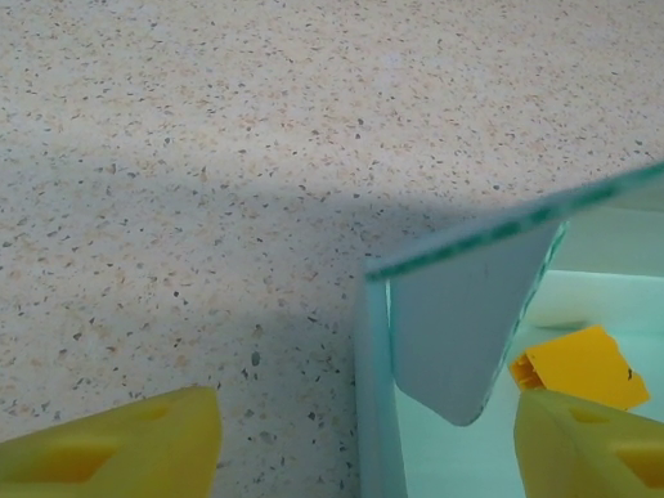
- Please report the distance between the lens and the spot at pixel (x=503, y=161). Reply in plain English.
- The estimated depth of the spot at pixel (x=503, y=161) from the camera is 26.4 centimeters.
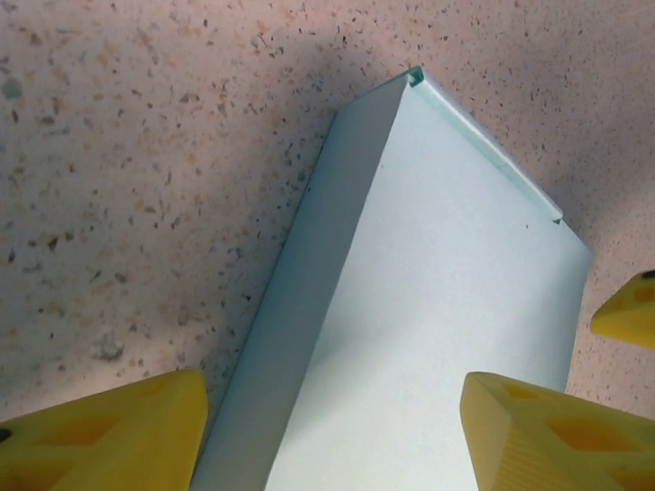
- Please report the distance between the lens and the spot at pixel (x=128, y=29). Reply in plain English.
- The estimated depth of the spot at pixel (x=128, y=29) from the camera is 11.4 centimeters.
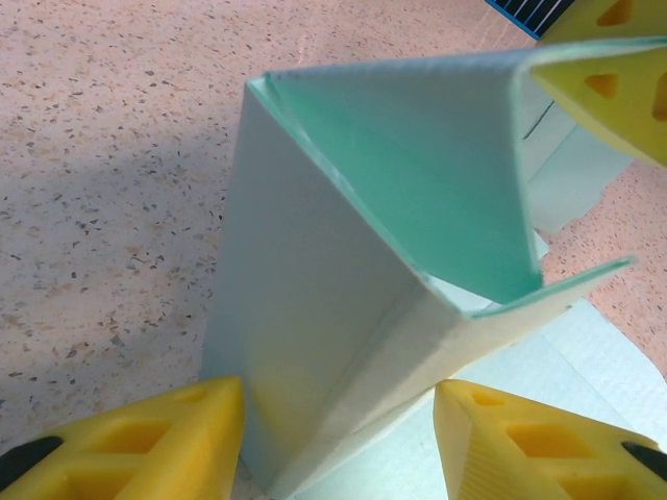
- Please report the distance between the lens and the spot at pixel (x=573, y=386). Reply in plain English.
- The estimated depth of the spot at pixel (x=573, y=386) from the camera is 19.0 centimeters.
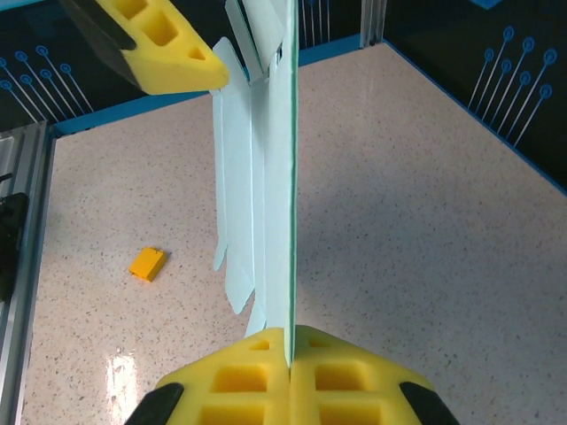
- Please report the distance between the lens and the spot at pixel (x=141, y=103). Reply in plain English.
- The estimated depth of the spot at pixel (x=141, y=103) from the camera is 71.8 centimeters.
